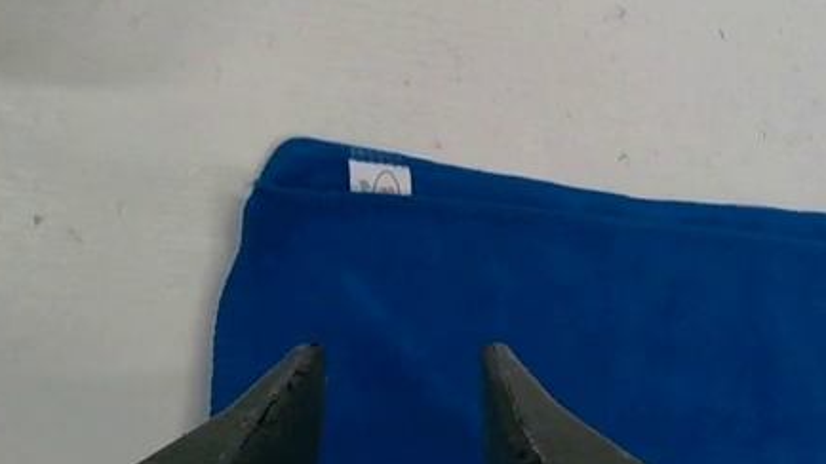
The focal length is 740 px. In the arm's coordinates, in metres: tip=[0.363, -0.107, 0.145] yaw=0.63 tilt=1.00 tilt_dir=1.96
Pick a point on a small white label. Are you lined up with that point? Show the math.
Small white label: at (379, 175)
Spot straight below the gripper: (291, 336)
Offset right in the image: about 0.033 m
Offset up in the image: about 0.062 m
Image right, in the arm's axes = (cos(yaw), sin(yaw)) = (cos(0.63), sin(0.63)) = (0.808, 0.589)
Image up, in the arm's axes = (-sin(yaw), cos(yaw)) = (-0.589, 0.808)
Move = offset right * image right + offset up * image up = 0.033 * (0.808, 0.589) + 0.062 * (-0.589, 0.808) = (-0.010, 0.070) m
Goal = tip + move = (0.363, -0.107) + (-0.010, 0.070) = (0.353, -0.037) m
Distance to move = sqrt((-0.010)^2 + 0.070^2) = 0.071 m
Lined up (within 0.02 m)? 0.071 >= 0.02, so no
